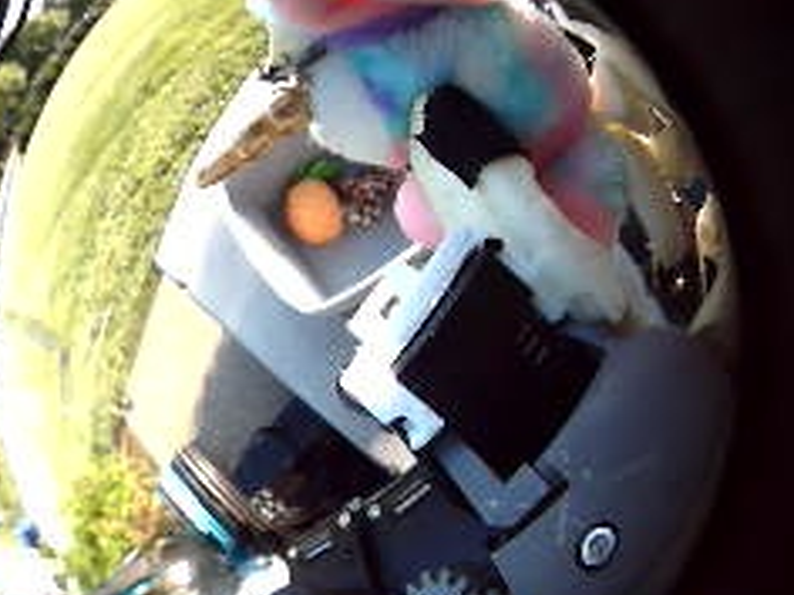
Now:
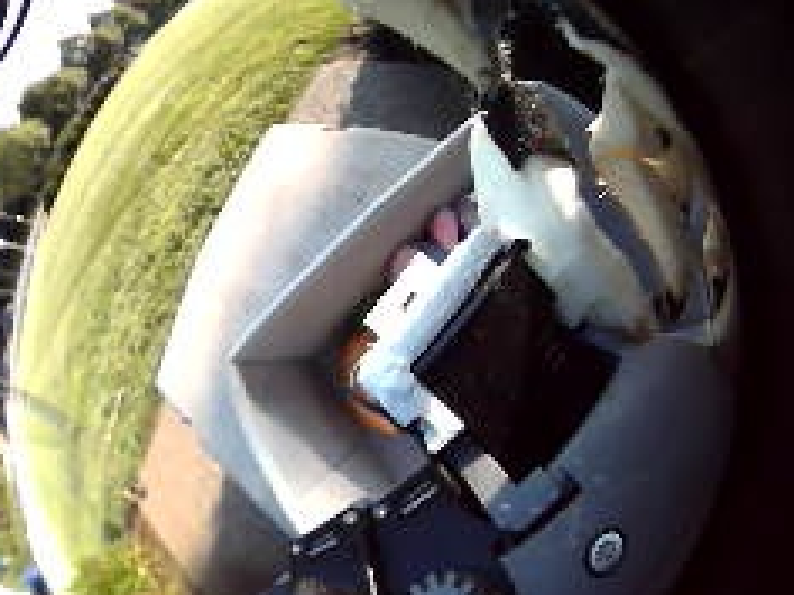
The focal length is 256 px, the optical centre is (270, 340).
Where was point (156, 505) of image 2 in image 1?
[141, 417]
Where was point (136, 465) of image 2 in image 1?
[123, 378]
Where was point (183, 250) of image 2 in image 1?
[170, 173]
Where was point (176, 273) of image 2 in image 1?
[163, 195]
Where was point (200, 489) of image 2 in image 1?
[183, 389]
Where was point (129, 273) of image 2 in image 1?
[115, 200]
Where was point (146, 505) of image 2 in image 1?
[132, 419]
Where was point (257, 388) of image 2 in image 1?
[235, 204]
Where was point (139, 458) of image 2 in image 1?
[126, 370]
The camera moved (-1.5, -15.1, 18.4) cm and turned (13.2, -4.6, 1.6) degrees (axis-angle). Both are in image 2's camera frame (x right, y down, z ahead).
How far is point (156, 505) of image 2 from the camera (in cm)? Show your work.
Match in image 1: (141, 417)
Lens distortion: too large to triangulate
Depth ~ 148.0 cm
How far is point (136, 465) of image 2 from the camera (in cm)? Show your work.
Match in image 1: (123, 378)
Lens distortion: too large to triangulate
Depth ~ 159.6 cm
